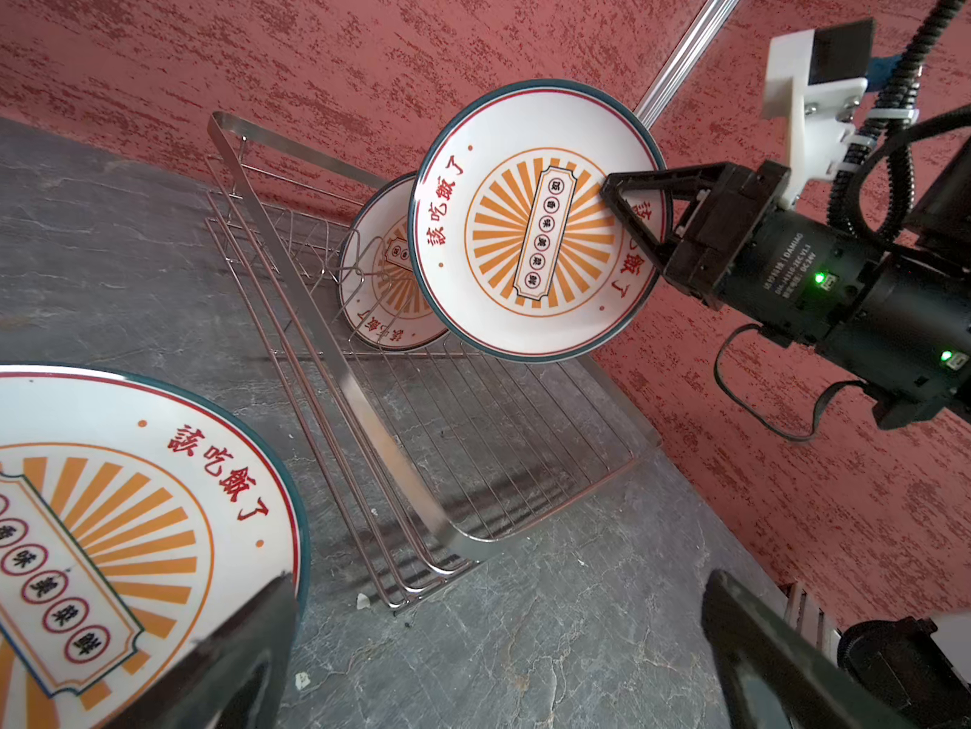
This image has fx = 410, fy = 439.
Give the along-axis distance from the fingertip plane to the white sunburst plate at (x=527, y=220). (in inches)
It's 9.5 inches.
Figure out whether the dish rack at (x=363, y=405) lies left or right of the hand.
Left, judging by the image.
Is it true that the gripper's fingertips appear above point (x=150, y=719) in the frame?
Yes.
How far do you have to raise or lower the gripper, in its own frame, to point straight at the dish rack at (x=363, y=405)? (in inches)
The TCP, moving up or down in the tool frame to center on the dish rack at (x=363, y=405), needs to go 0.9 inches down.
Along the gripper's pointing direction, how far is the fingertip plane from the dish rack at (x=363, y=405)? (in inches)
Around 4.6 inches forward.
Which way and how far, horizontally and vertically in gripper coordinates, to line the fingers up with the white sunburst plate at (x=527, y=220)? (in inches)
You'd move 0.9 inches to the right and 1.6 inches up.
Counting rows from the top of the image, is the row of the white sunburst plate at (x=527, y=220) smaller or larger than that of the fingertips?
The row number is smaller for the white sunburst plate at (x=527, y=220).
